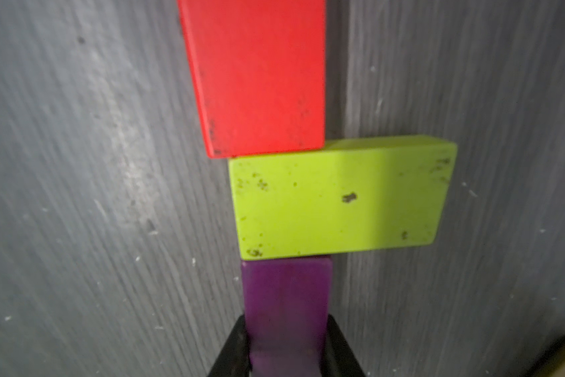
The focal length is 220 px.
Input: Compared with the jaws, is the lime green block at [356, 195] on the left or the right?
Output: Right.
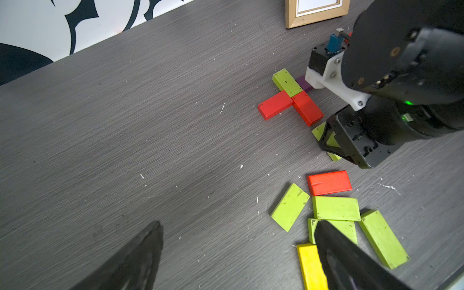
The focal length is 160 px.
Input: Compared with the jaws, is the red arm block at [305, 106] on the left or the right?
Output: Right.
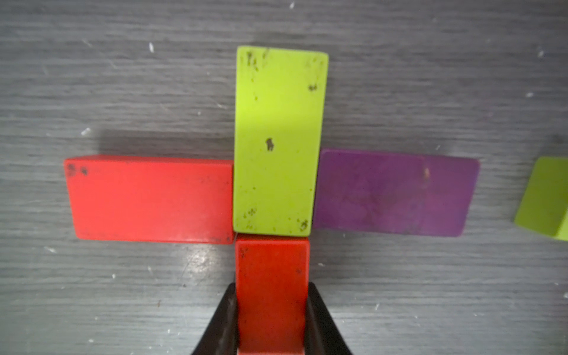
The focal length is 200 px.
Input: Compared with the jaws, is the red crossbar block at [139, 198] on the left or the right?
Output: Left.
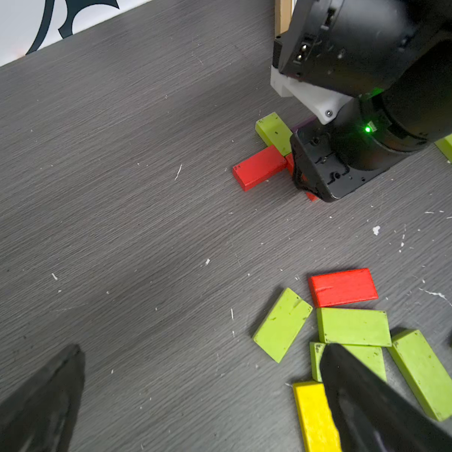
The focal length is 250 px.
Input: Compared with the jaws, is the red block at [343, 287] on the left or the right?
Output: Right.
